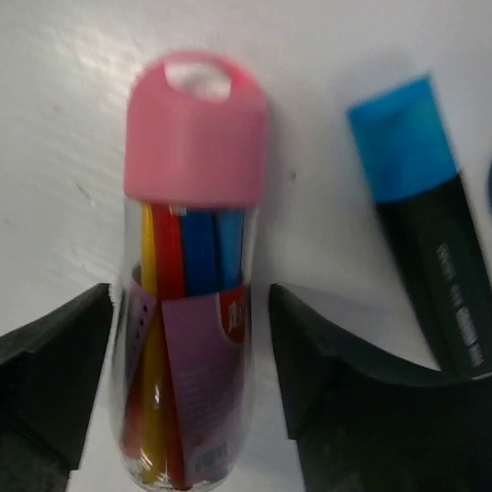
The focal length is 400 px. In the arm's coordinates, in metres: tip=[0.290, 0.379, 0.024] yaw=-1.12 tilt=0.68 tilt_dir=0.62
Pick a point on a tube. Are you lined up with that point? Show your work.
Tube: pixel (190, 255)
Spot straight below the gripper: (188, 294)
Offset right in the picture ~ 0.007 m
Offset up in the picture ~ 0.024 m
Picture right, in the arm's axes = (cos(yaw), sin(yaw)) = (cos(-1.12), sin(-1.12)) = (0.436, -0.900)
Picture up, in the arm's axes = (-sin(yaw), cos(yaw)) = (0.900, 0.436)
Move = offset right * picture right + offset up * picture up = 0.007 * (0.436, -0.900) + 0.024 * (0.900, 0.436) = (0.025, 0.004) m
Goal = tip + move = (0.290, 0.379) + (0.025, 0.004) = (0.315, 0.383) m
Distance to move = sqrt(0.025**2 + 0.004**2) = 0.025 m
Lined up (within 0.02 m)? 0.025 >= 0.02, so no
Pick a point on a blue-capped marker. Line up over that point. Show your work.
Blue-capped marker: pixel (427, 224)
Spot straight below the gripper: (188, 294)
Offset right in the picture ~ 0.077 m
Offset up in the picture ~ 0.029 m
Picture right, in the arm's axes = (cos(yaw), sin(yaw)) = (cos(-1.12), sin(-1.12)) = (0.436, -0.900)
Picture up, in the arm's axes = (-sin(yaw), cos(yaw)) = (0.900, 0.436)
Move = offset right * picture right + offset up * picture up = 0.077 * (0.436, -0.900) + 0.029 * (0.900, 0.436) = (0.060, -0.057) m
Goal = tip + move = (0.290, 0.379) + (0.060, -0.057) = (0.350, 0.322) m
Distance to move = sqrt(0.060**2 + (-0.057)**2) = 0.083 m
Lined up to begin with (within 0.02 m)? 0.083 >= 0.02, so no
